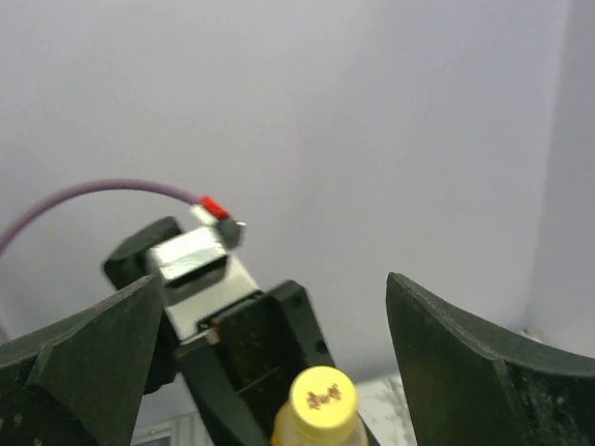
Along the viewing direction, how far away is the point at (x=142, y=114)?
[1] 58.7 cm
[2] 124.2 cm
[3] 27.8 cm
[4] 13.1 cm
1

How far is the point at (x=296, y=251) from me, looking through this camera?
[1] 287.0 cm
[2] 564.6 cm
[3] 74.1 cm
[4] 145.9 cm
3

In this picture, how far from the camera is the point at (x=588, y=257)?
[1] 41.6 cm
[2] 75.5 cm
2

